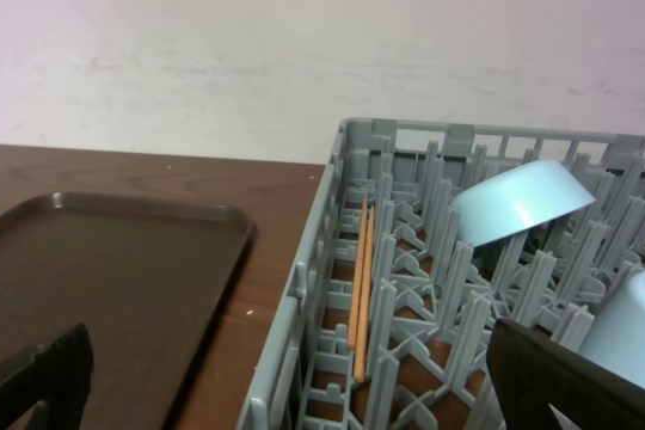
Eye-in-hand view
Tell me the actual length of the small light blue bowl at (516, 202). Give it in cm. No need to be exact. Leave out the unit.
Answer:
11
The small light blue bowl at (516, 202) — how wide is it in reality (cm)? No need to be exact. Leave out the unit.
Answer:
5
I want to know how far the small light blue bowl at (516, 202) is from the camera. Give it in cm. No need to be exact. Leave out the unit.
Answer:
30
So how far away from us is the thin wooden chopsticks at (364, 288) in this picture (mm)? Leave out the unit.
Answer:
330
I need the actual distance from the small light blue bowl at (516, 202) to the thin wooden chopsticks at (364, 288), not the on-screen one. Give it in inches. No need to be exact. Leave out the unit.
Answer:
5
